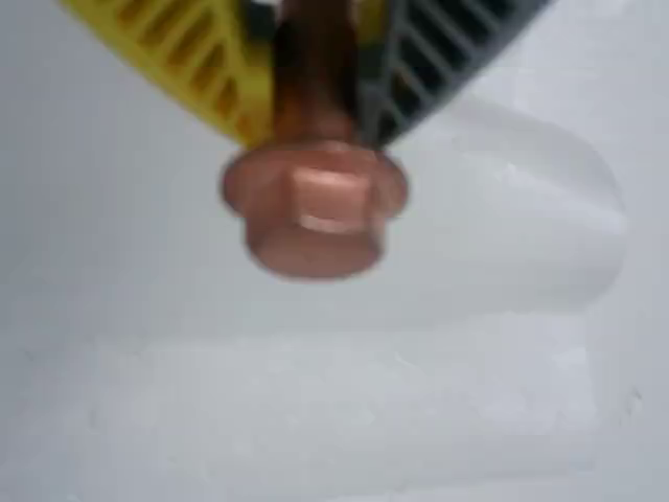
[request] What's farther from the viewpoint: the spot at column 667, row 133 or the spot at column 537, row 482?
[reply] the spot at column 667, row 133
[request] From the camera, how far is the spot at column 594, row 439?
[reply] 22.0 cm
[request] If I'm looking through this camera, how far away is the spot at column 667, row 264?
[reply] 23.8 cm
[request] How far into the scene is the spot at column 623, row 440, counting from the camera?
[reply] 21.8 cm
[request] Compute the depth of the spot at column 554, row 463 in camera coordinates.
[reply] 22.0 cm
